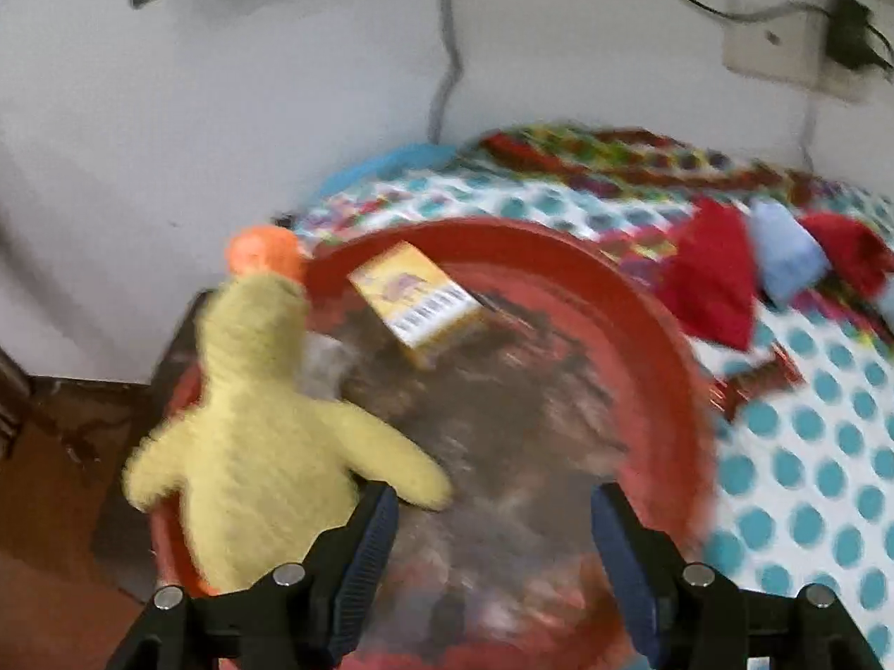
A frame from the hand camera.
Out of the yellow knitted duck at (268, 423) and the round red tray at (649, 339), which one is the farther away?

The round red tray sits farther back.

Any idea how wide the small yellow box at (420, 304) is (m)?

0.052 metres

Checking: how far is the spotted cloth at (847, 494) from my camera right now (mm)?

It's roughly 182 millimetres from the lens.

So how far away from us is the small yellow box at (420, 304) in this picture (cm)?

It's roughly 26.3 centimetres from the lens.

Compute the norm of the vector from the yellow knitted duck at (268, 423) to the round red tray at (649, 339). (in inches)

I get 8.1 inches.

